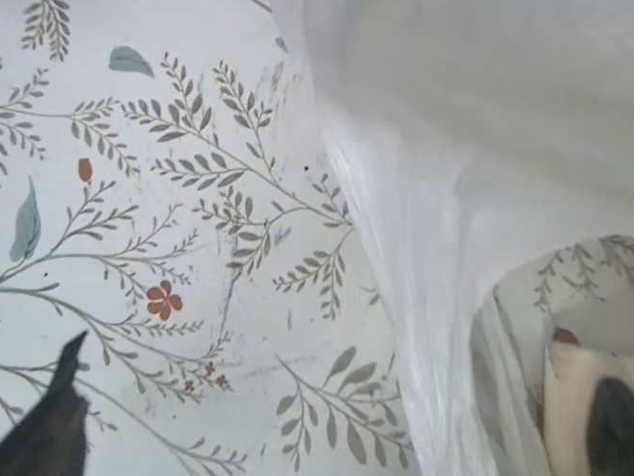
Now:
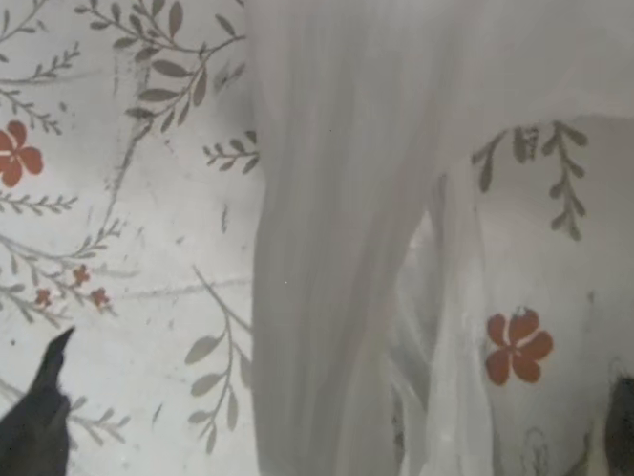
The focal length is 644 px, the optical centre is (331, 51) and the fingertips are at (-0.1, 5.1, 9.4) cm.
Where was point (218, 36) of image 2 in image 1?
[273, 213]
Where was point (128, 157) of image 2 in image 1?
[230, 292]
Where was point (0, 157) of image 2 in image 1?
[157, 303]
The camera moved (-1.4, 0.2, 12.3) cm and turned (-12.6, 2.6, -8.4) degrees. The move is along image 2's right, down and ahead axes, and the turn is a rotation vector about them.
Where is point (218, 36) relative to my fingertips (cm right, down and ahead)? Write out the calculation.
In image 1: (273, 213)
Lens distortion: small, but non-square pixels can throw off triangulation
Depth ≈ 15.5 cm
Right of the camera = (x − centre x) × depth ÷ focal length = (218 − 331) × 15.5 ÷ 644 = -2.7 cm
Down from the camera = (y − centre y) × depth ÷ focal length = (36 − 51) × 15.5 ÷ 644 = -0.4 cm
From the fingertips = (right, down, depth) − fingertips = (-2.7, -0.4, 15.5) − (-0.1, 5.1, 9.4) = (-2.6, -5.5, 6.1) cm
Between the fingers? no
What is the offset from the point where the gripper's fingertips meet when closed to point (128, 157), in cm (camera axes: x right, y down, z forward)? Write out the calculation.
In image 1: (230, 292)
Lens distortion: small, but non-square pixels can throw off triangulation
Depth ≈ 15.4 cm
Right of the camera = (x − centre x) × depth ÷ focal length = (128 − 331) × 15.4 ÷ 644 = -4.9 cm
Down from the camera = (y − centre y) × depth ÷ focal length = (157 − 51) × 15.4 ÷ 644 = 2.5 cm
From the fingertips = (right, down, depth) − fingertips = (-4.9, 2.5, 15.4) − (-0.1, 5.1, 9.4) = (-4.8, -2.6, 6.0) cm
Between the fingers? no
